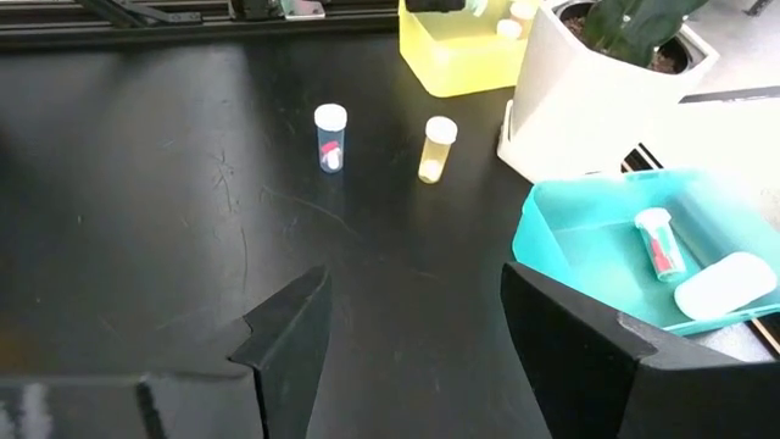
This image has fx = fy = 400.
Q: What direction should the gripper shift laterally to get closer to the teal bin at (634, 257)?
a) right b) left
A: a)
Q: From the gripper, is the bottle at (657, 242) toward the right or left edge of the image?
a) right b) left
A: a)
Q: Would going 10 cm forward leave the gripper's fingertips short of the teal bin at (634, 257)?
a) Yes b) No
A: a)
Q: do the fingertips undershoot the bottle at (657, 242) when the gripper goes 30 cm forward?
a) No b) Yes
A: a)
